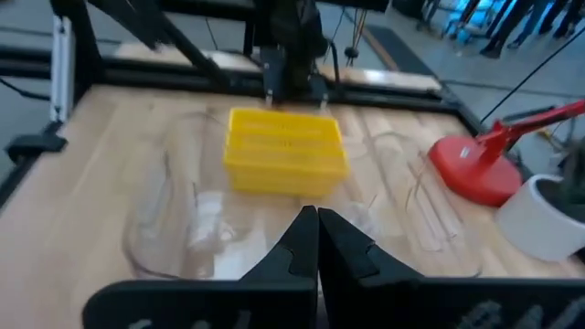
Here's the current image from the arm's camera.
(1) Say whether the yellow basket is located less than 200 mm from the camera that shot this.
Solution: no
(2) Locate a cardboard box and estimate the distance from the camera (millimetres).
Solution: not in this picture
